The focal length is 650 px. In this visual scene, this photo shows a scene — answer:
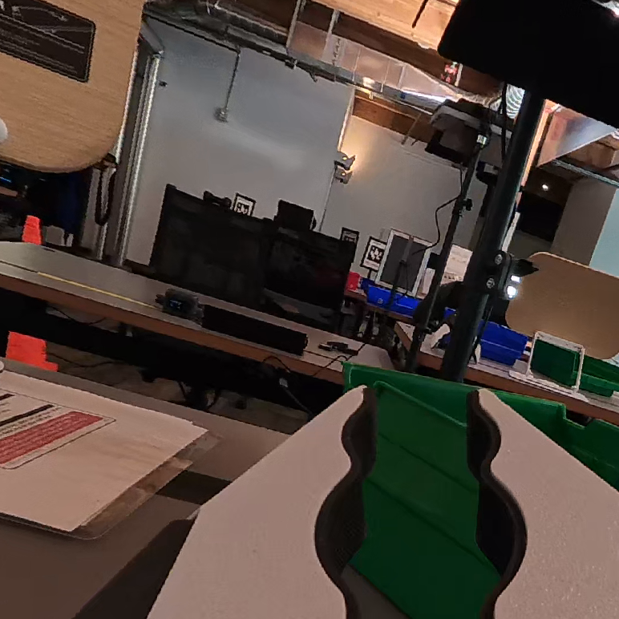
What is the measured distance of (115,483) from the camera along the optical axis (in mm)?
361

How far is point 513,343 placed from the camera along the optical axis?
6.428ft

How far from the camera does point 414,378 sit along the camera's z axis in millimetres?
378

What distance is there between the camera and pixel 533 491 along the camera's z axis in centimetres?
9.3

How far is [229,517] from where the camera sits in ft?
0.312

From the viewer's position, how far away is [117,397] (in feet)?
1.746
